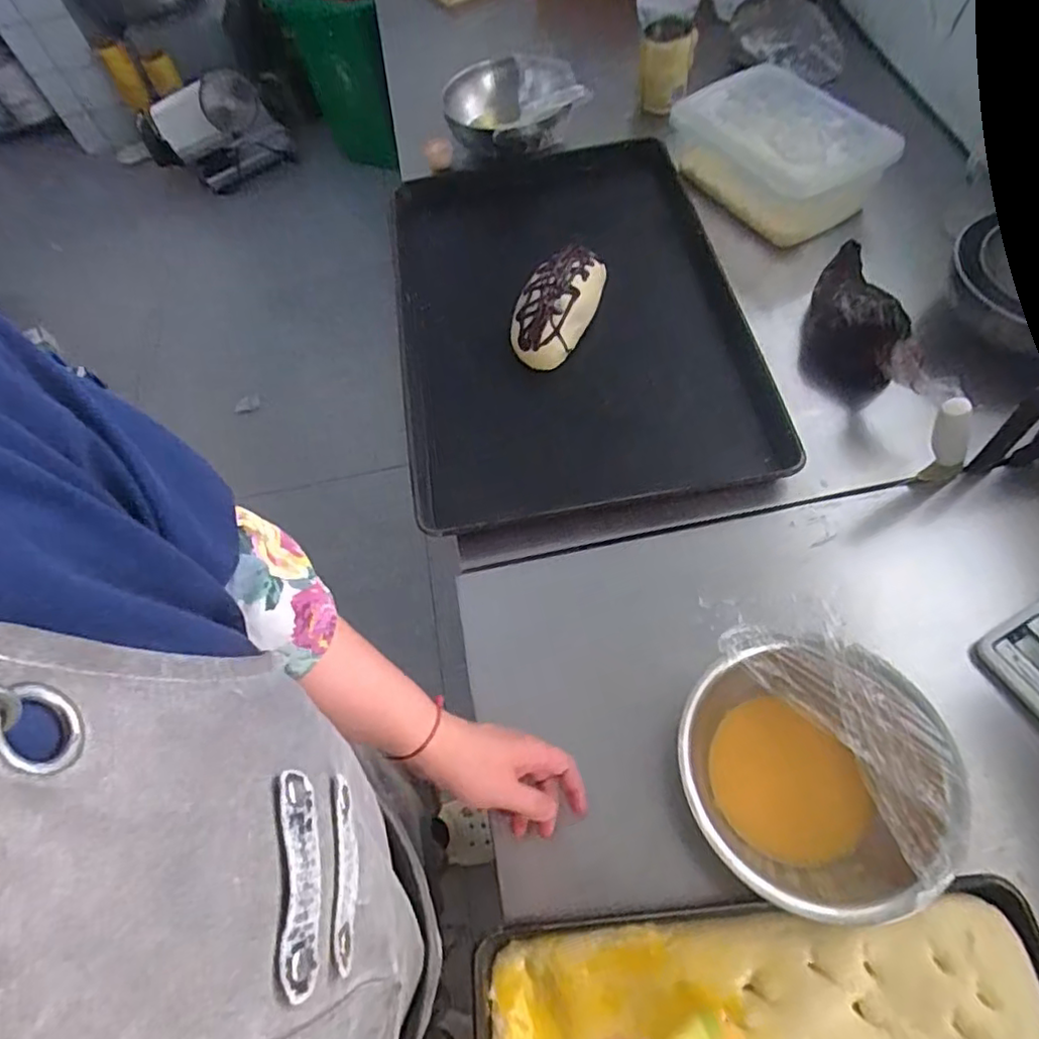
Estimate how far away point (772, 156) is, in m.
0.79
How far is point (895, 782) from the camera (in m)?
0.46
